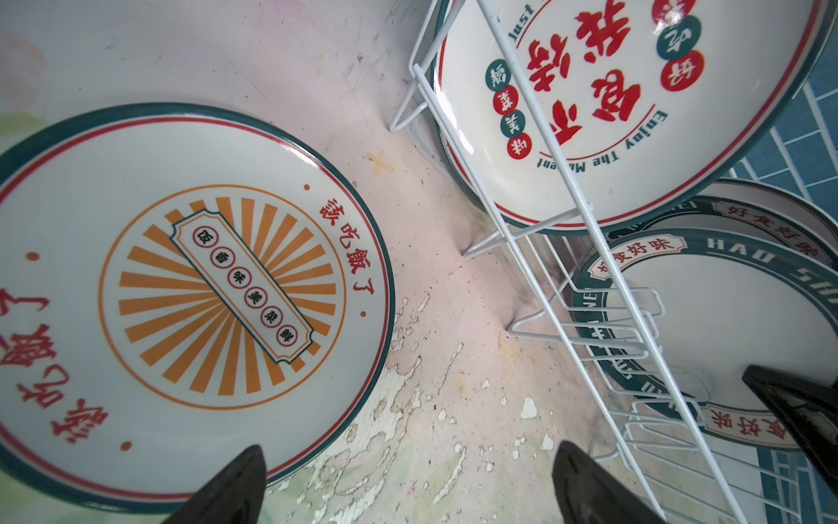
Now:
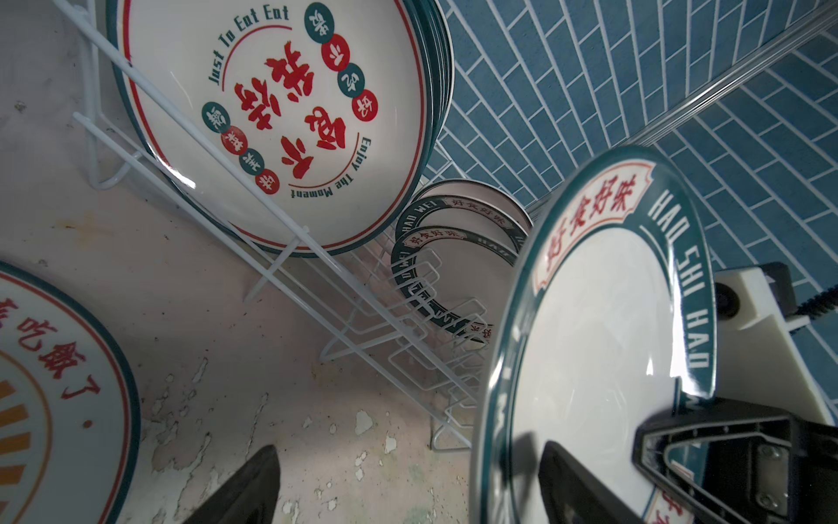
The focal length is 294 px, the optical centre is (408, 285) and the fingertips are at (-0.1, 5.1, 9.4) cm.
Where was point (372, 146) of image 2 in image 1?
[665, 123]
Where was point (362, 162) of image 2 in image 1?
[641, 140]
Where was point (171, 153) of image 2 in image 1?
[451, 105]
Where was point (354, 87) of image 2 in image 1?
[678, 46]
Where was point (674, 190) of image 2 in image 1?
out of view
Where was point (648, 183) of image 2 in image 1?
out of view
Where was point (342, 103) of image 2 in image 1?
[650, 66]
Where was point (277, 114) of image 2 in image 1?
[563, 76]
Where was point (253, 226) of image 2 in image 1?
[490, 187]
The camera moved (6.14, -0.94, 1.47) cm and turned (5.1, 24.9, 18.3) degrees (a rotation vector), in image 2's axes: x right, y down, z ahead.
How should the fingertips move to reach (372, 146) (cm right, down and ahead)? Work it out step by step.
Match in image 1: (665, 123)
Lens distortion: small
With the camera's turn undone = (665, 123) rotated by (-5.1, -24.9, -18.3) degrees = (448, 144)
Disparity in x = 448 - 372 = 76 px
Pixels from centre = 448 - 408 = 40 px
Depth = (focal length * move right - pixels from centre * move ahead) / disparity = (294 * 6.14 - 40 * 1.47) / 76 = (1805.16 - 58.8) / 76 = 1746.36 / 76 = 23.0 cm
Right of the camera: about -2.8 cm
Down from the camera: about -10.2 cm
Offset = (right, down, depth) - fingertips = (-2.8, -10.2, 23.0) - (-0.1, 5.1, 9.4) = (-2.7, -15.3, 13.6) cm
Between the fingers? no
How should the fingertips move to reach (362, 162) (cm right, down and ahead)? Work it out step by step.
Match in image 1: (641, 140)
Lens distortion: small
With the camera's turn undone = (641, 140) rotated by (-5.1, -24.9, -18.3) degrees = (437, 158)
Disparity in x = 437 - 362 = 75 px
Pixels from centre = 437 - 408 = 29 px
Depth = (focal length * move right - pixels from centre * move ahead) / disparity = (294 * 6.14 - 29 * 1.47) / 75 = (1805.16 - 42.63) / 75 = 1762.53 / 75 = 23.5 cm
Right of the camera: about -3.7 cm
Down from the camera: about -9.3 cm
Offset = (right, down, depth) - fingertips = (-3.7, -9.3, 23.5) - (-0.1, 5.1, 9.4) = (-3.6, -14.4, 14.1) cm
Between the fingers? no
